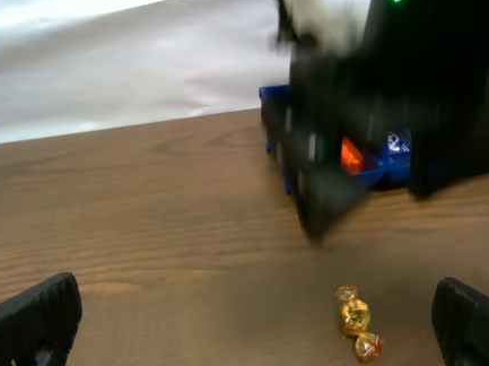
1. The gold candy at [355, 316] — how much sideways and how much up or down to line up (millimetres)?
right by 70, down by 143
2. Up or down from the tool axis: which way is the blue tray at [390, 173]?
down
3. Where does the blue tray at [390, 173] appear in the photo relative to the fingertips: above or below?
above
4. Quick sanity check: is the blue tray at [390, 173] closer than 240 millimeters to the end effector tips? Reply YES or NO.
NO
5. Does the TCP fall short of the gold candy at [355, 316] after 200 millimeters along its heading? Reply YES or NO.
NO
